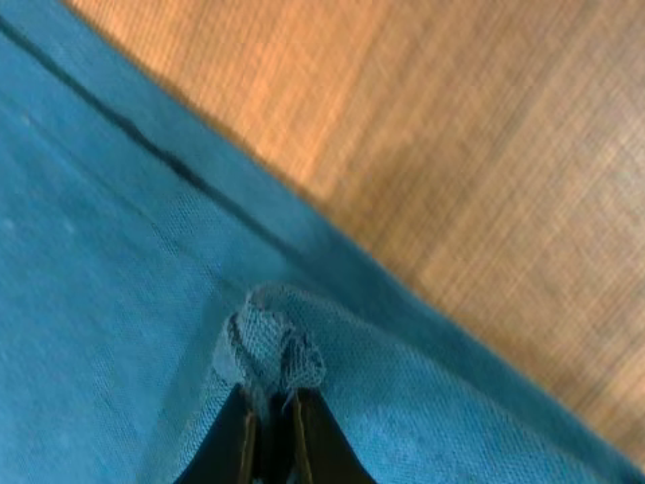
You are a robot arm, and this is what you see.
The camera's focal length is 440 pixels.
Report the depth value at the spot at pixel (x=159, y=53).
approx. 124 millimeters
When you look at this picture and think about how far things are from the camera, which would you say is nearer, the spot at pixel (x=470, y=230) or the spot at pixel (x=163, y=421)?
the spot at pixel (x=470, y=230)
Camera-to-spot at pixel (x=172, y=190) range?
approx. 127 millimeters
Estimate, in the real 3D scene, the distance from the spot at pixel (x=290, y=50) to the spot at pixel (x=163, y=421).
approx. 120 millimeters
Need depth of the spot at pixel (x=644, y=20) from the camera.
approx. 100 millimeters
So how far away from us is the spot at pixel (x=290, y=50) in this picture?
approx. 116 millimeters
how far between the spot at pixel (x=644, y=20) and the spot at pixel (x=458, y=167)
approx. 48 millimeters
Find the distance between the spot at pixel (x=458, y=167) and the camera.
approx. 111 millimeters
